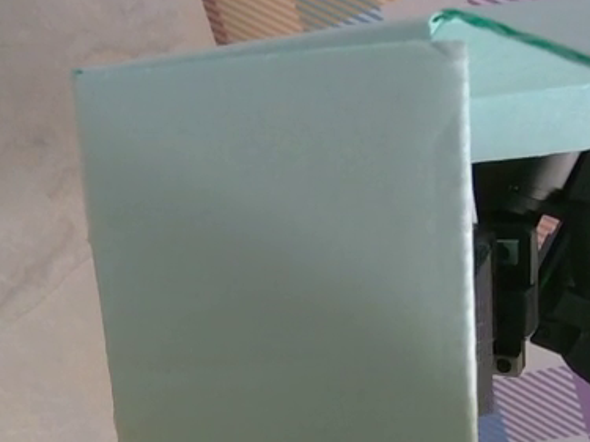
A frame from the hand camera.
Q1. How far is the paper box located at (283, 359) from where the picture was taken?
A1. 66 mm.

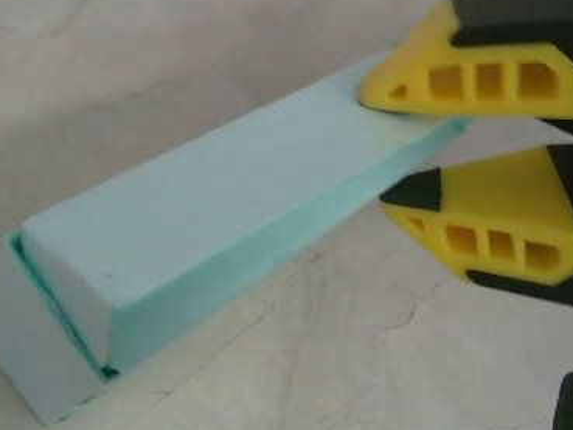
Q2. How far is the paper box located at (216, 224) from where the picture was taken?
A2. 141 mm.

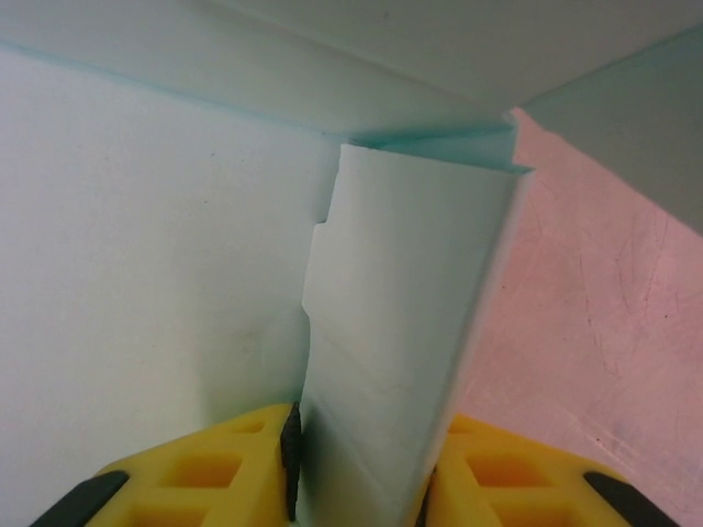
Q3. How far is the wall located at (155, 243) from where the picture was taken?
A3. 81 mm.

